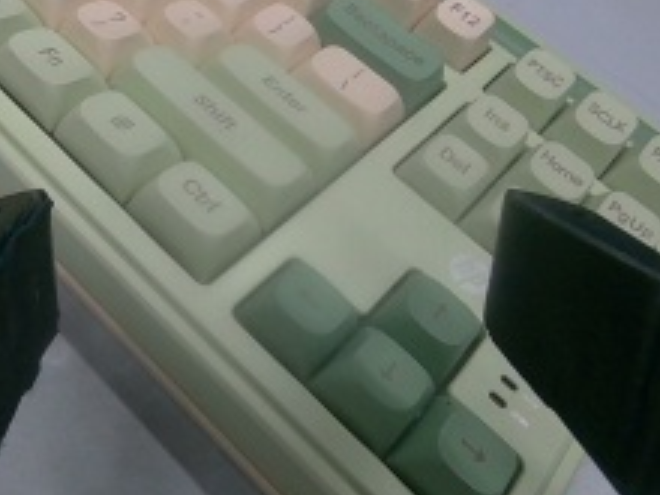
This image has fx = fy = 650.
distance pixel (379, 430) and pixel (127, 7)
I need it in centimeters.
Approx. 11.4 centimeters.
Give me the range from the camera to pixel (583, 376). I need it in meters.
Approx. 0.087 meters.
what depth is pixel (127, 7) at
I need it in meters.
Approx. 0.153 meters.
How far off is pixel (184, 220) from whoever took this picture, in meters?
Approx. 0.124 meters.
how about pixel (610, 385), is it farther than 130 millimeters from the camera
No.
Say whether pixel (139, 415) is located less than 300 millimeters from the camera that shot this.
Yes.
